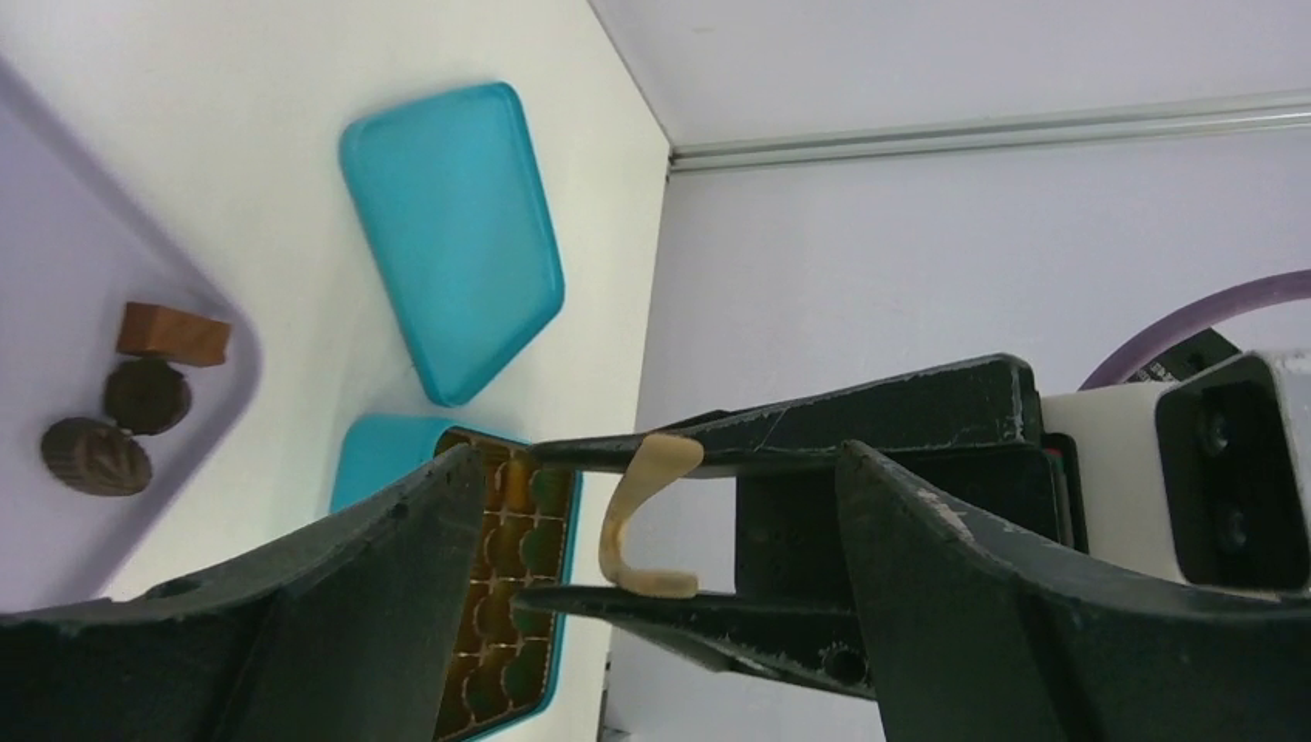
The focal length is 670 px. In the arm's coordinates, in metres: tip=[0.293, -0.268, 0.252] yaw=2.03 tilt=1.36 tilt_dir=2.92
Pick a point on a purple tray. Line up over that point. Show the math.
Purple tray: at (88, 258)
Spot straight below the gripper: (2, 428)
Offset right in the picture ≈ 0.025 m
Offset up in the picture ≈ 0.061 m
Picture right, in the arm's axes = (cos(yaw), sin(yaw)) = (cos(2.03), sin(2.03)) = (-0.443, 0.896)
Picture up, in the arm's axes = (-sin(yaw), cos(yaw)) = (-0.896, -0.443)
Move = offset right × picture right + offset up × picture up = 0.025 × (-0.443, 0.896) + 0.061 × (-0.896, -0.443) = (-0.066, -0.005) m
Target = tip + move = (0.293, -0.268) + (-0.066, -0.005) = (0.227, -0.273) m
Length of the move = √((-0.066)² + (-0.005)²) = 0.066 m
Lined up before the move (within 0.02 m)? 0.066 ≥ 0.02, so no
